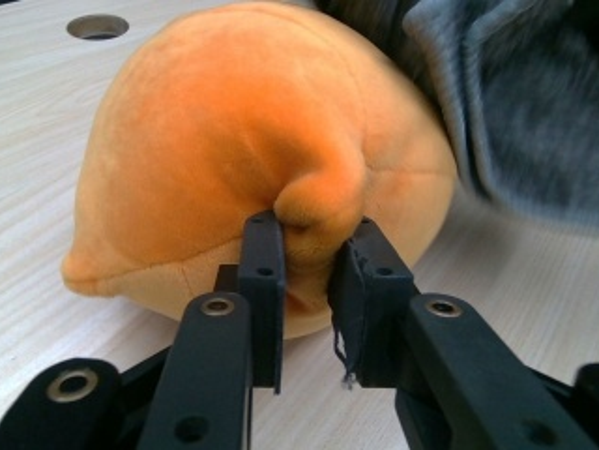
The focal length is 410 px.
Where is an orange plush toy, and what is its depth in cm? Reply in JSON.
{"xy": [261, 115], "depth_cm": 9.1}
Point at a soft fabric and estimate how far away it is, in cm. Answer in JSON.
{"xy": [495, 55], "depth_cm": 12.6}
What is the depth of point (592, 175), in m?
0.149
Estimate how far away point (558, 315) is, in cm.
19.3
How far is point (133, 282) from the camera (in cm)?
11.3
